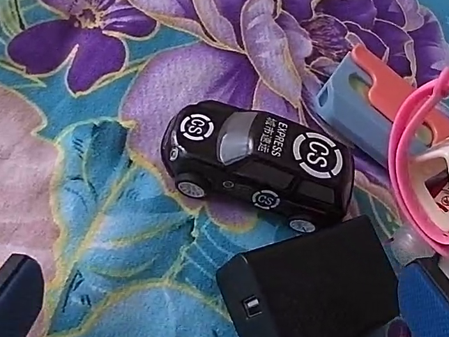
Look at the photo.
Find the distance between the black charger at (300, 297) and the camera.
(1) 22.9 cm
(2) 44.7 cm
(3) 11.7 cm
3
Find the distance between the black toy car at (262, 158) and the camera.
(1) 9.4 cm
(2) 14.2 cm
2
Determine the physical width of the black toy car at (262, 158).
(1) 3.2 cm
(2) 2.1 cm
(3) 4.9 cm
1
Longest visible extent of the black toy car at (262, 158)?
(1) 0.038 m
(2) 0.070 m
2
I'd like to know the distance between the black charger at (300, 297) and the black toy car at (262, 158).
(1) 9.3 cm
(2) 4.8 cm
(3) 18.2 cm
2
